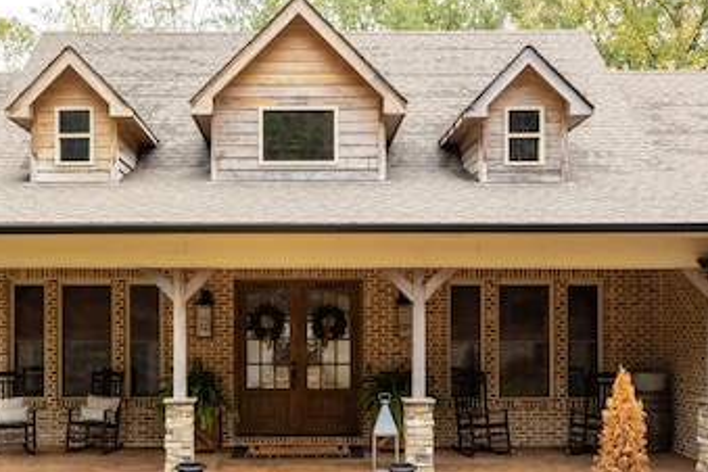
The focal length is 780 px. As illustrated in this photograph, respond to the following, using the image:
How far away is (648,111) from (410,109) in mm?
4615

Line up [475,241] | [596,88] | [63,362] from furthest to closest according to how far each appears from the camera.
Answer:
[596,88], [63,362], [475,241]

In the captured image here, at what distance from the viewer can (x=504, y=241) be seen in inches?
404

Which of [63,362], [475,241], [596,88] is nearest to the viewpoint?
[475,241]

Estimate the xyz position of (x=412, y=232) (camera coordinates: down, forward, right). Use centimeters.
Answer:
(-2, 990, 71)

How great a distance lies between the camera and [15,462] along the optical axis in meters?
10.3

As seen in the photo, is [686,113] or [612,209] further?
[686,113]

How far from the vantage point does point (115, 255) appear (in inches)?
388

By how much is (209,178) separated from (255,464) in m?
4.26

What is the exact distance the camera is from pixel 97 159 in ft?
37.3

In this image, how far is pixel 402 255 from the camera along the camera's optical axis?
1019 cm

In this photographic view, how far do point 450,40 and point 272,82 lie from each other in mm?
4988

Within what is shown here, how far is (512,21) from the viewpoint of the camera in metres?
29.8

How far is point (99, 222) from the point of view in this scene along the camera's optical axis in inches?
376

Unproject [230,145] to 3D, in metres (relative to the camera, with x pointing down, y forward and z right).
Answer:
(-1.33, 11.69, -1.85)

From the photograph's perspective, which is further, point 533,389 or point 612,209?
point 533,389

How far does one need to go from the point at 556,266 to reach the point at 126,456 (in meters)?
6.65

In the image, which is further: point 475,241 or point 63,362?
point 63,362

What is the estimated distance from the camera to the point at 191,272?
1044cm

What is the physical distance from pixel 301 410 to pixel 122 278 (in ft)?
11.9

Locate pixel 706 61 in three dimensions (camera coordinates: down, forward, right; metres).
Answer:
(-4.85, 23.74, 9.94)

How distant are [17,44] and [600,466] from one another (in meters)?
24.9

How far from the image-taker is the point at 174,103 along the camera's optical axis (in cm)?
1362
